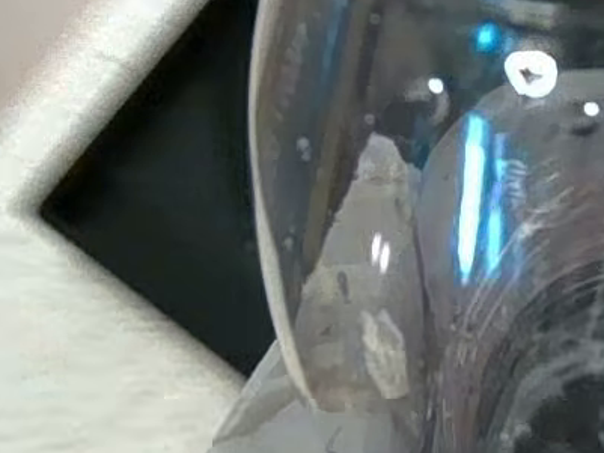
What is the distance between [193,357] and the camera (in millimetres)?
283

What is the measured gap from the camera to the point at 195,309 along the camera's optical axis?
11.34 inches

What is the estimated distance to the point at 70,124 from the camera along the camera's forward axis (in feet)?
1.078

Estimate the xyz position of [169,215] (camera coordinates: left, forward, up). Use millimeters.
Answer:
(36, 301, 3)

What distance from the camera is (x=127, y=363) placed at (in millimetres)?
285

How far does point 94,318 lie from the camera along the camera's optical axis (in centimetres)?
29.5

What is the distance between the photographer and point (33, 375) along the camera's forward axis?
29.4 cm

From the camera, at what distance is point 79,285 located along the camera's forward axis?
302mm

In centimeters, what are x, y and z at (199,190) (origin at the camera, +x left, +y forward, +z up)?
(2.8, 30.1, 1.0)

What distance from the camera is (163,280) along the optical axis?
0.966 feet

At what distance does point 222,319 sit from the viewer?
0.284 m
